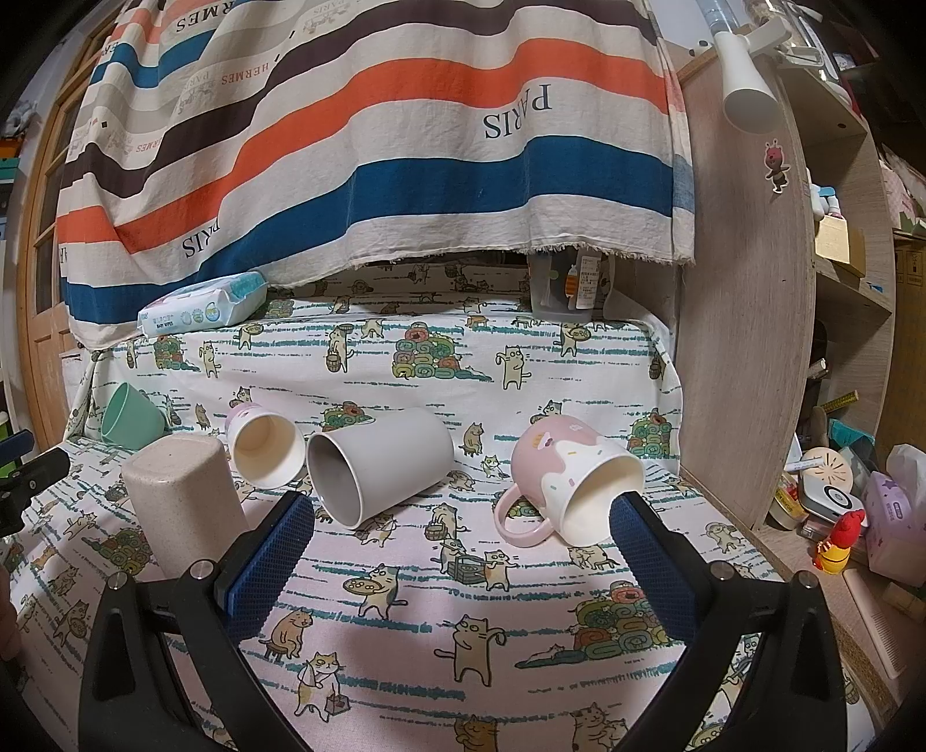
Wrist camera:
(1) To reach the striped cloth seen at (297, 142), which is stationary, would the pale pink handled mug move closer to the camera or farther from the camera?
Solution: Farther
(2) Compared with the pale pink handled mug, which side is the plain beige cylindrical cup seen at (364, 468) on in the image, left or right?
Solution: Left
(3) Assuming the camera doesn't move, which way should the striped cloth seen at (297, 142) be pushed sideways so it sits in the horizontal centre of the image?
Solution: Right
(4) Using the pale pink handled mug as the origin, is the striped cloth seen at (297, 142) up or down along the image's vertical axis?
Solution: Up
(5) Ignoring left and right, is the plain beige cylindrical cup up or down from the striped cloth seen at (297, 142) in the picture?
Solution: Down
